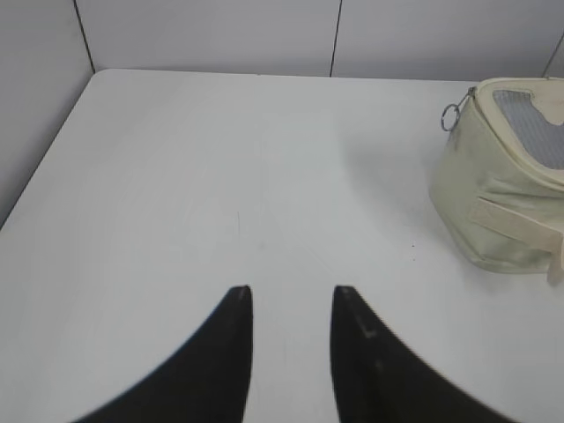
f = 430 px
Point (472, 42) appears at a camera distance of 73.3 centimetres.
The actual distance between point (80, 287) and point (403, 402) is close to 39.9 centimetres.
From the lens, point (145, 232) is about 45.5 centimetres away.
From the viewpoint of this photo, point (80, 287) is 40.5 centimetres away.
